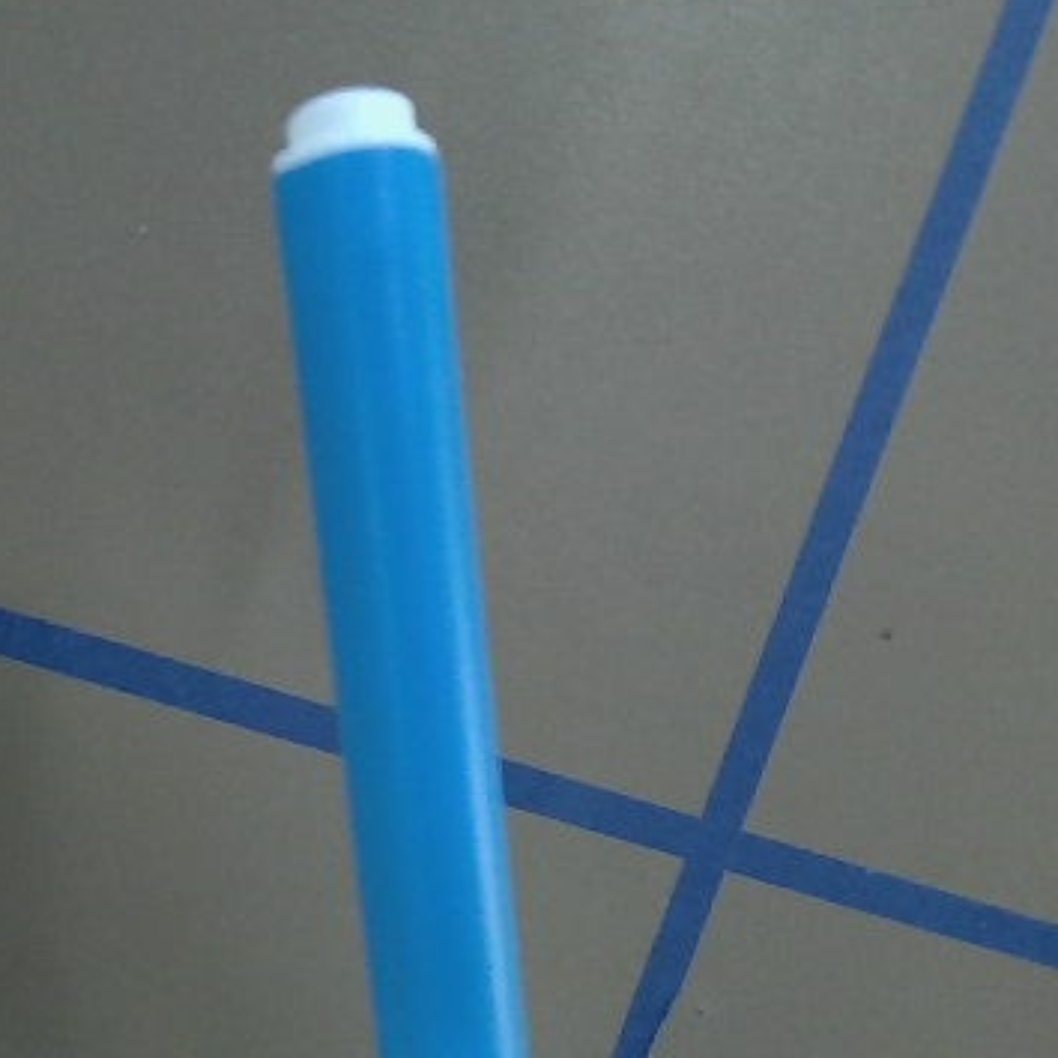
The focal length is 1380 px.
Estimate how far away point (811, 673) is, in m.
0.311
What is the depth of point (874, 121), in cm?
29.3
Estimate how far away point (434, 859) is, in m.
0.124
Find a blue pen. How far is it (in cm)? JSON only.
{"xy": [354, 174], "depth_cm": 11.5}
